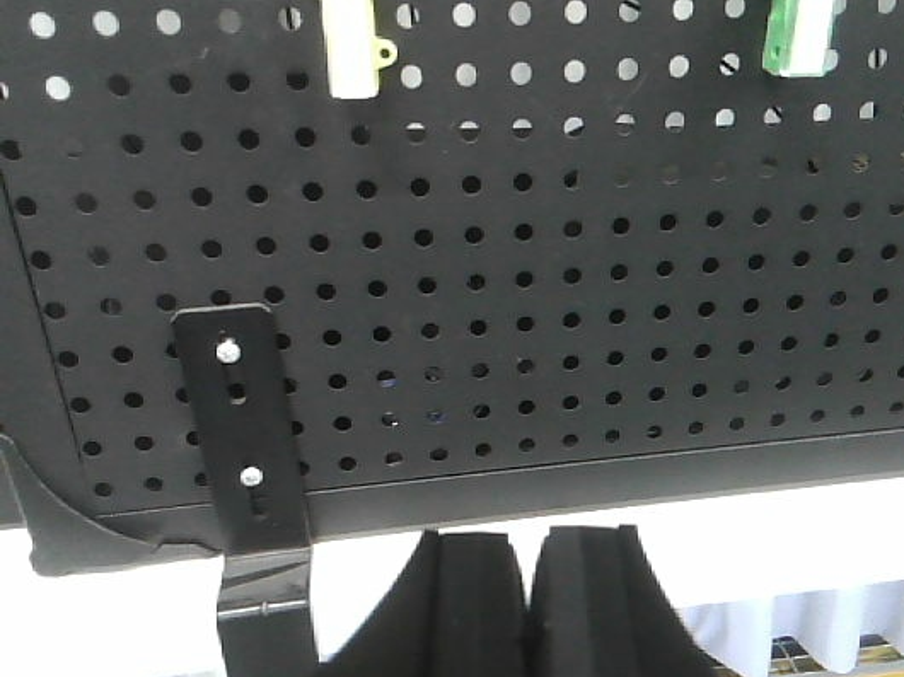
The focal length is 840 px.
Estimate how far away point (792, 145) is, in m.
0.273
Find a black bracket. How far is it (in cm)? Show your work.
Position in the image: (244, 427)
Edge pixels: (198, 438), (292, 419)
Size in the image = sqrt((292 - 198)**2 + (438 - 419)**2) = 96 px
Actual size ~ 3.1 cm
Distance = focal length * actual size / size in the image = 840 * 3.1 / 96 = 27.1 cm
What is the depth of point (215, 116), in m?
0.241
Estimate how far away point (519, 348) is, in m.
0.288
